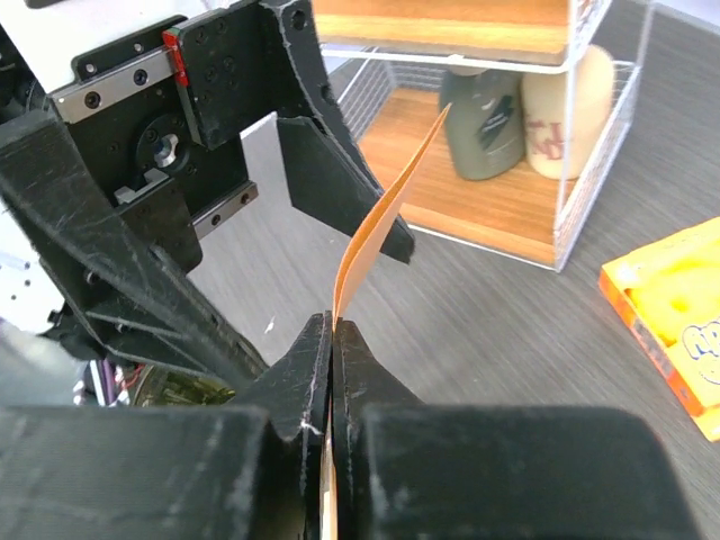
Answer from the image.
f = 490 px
1. Give an estimate of the distance between the spot at x=404, y=83 and the spot at x=623, y=294. (in inches) Use a full sentence.
In the real scene, the spot at x=404, y=83 and the spot at x=623, y=294 are separated by 16.0 inches, point to point.
2. At what distance from the camera does the spot at x=623, y=294 appear? (in inches) Use a full sentence.
From the lens, the spot at x=623, y=294 is about 16.4 inches away.
3. Judging by depth only, is the spot at x=143, y=227 nearer to the viewer than the spot at x=187, y=300?
No.
4. Depth estimate for the spot at x=239, y=24, please. (in inches) Use a full sentence.
Looking through the camera, the spot at x=239, y=24 is about 7.5 inches away.
5. So how far away from us is the spot at x=404, y=83 in this picture? (in inches) Use a full sentence.
The spot at x=404, y=83 has a depth from the camera of 26.3 inches.
